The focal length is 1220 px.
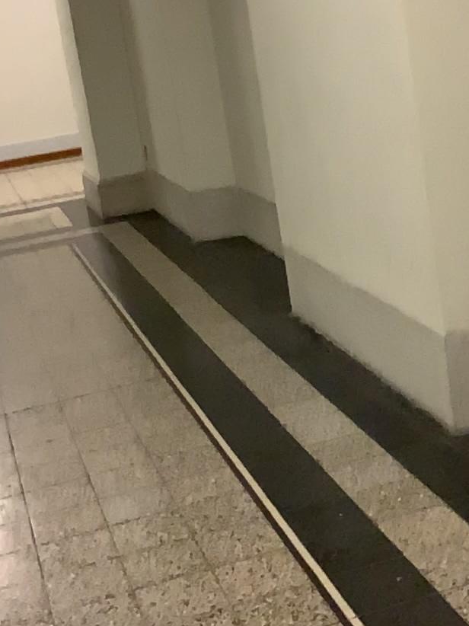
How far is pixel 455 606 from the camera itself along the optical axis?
2.72m

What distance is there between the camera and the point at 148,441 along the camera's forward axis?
3.98 metres

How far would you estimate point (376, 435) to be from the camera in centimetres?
372

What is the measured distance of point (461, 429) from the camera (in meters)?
3.64

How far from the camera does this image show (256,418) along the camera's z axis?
402 cm

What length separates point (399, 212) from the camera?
3.70m
